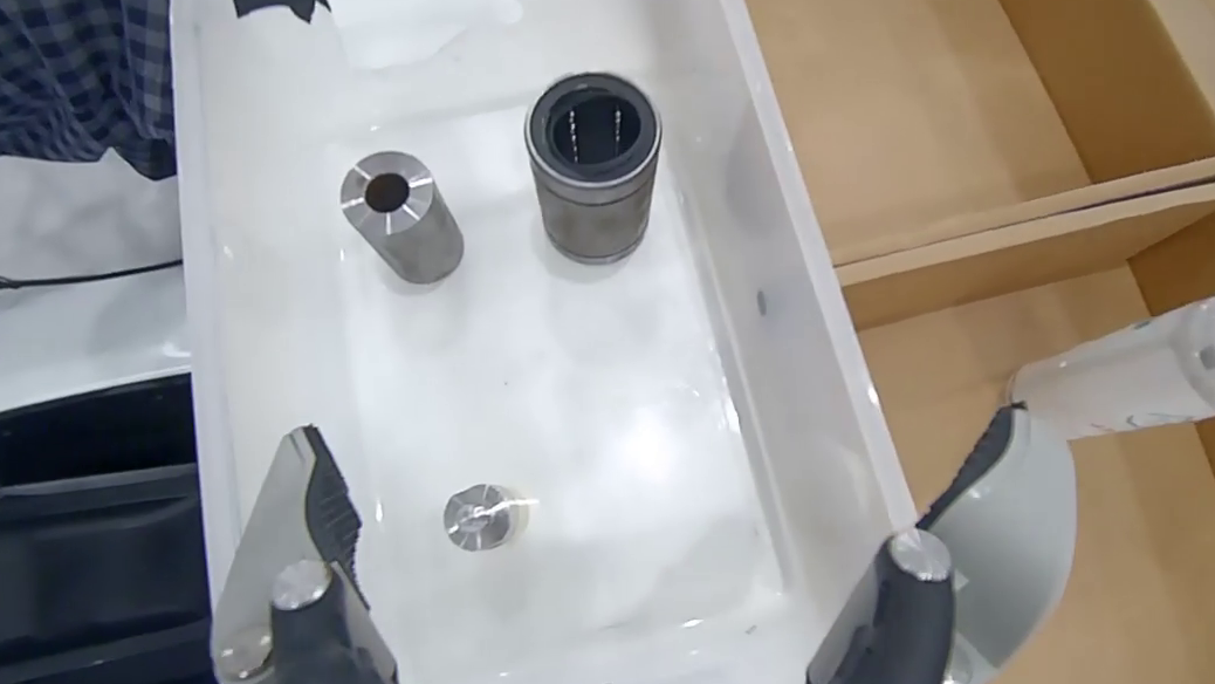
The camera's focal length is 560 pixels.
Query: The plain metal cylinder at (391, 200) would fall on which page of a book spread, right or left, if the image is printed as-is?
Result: Left
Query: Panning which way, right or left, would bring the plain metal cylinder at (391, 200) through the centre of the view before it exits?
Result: Left
